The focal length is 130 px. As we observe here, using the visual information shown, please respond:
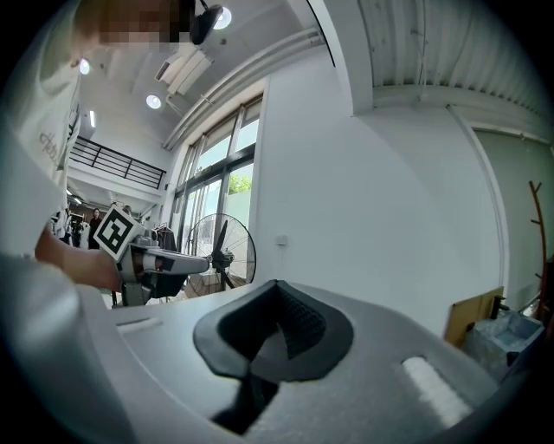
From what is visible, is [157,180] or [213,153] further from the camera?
[157,180]

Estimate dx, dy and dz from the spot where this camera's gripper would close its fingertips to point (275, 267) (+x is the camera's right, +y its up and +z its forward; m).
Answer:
(-0.006, -0.357, 0.961)

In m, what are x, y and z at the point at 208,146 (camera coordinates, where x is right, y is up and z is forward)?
(-1.861, 1.936, 3.045)

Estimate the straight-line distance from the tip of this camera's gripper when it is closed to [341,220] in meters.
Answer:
0.899

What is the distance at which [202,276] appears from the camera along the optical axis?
1.279m

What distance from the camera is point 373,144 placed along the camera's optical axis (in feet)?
2.699

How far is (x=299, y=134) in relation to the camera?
3.884 feet

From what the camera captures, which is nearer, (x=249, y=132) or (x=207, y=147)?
(x=249, y=132)

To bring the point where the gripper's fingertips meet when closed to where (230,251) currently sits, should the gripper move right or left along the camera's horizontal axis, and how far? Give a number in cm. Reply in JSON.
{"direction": "left", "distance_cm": 38.5}

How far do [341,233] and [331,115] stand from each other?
3.715 ft

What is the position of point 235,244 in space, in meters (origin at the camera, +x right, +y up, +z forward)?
(-0.342, -0.216, 1.048)

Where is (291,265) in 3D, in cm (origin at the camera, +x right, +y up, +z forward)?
(11.1, -37.2, 100.2)

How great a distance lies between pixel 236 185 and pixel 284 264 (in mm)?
1478

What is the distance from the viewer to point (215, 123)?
3067 millimetres

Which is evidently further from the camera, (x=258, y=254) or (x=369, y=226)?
(x=258, y=254)

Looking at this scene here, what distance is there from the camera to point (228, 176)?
212.5cm

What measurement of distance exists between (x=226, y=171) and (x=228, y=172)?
3.4cm

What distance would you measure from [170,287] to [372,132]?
1.446 metres

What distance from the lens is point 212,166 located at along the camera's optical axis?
2398 mm

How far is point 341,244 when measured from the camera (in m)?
0.847

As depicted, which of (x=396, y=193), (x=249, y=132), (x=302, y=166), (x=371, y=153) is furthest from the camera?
(x=249, y=132)

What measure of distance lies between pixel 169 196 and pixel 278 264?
390.9cm

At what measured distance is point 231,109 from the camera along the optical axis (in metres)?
2.726

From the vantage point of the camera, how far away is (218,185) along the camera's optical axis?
2275 millimetres

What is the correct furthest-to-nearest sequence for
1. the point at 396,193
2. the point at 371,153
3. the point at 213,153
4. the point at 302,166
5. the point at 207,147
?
the point at 207,147, the point at 213,153, the point at 302,166, the point at 371,153, the point at 396,193

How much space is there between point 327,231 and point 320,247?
0.407 feet

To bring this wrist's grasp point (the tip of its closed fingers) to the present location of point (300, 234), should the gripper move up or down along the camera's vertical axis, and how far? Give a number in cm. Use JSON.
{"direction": "down", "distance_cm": 7.0}
